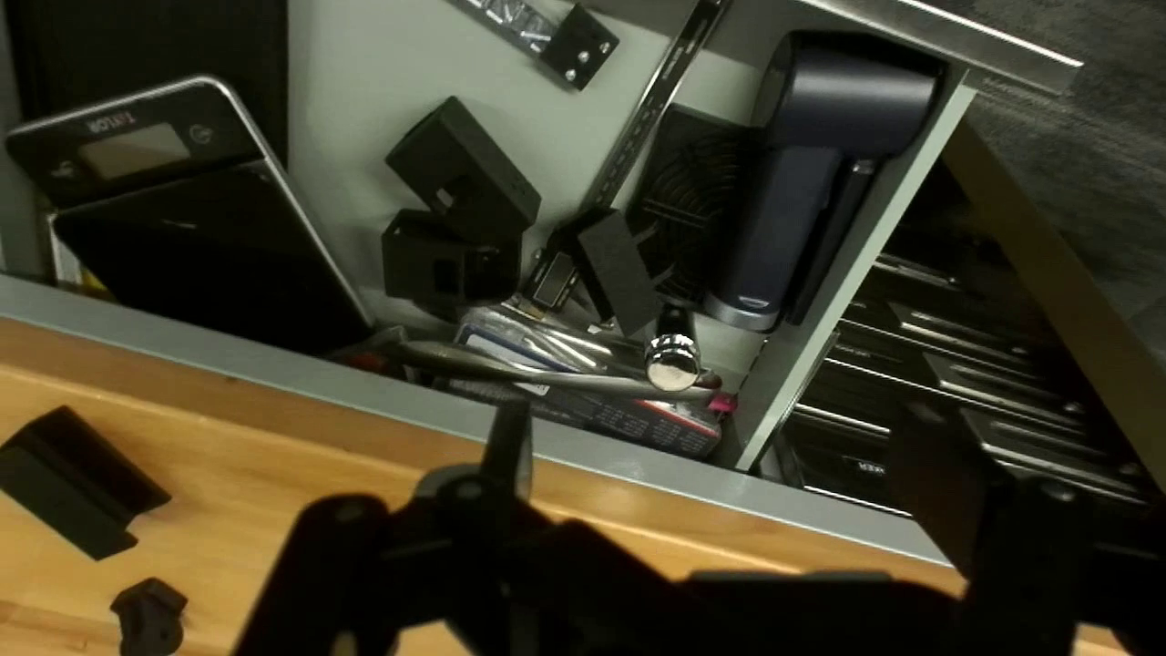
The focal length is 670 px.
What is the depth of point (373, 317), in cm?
47.7
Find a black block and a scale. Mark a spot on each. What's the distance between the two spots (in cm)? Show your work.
Black block: at (447, 158), depth: about 37.4 cm
Scale: at (151, 165), depth: about 39.4 cm
Gap across the image: about 17.8 cm
Depth gap = 39.4 - 37.4 = 2.0 cm
Total distance = sqrt(gap across the image^2 + depth gap^2) = sqrt(17.8^2 + 2.0^2) = 17.9 cm
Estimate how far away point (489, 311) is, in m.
0.467
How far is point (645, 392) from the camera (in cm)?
47.0
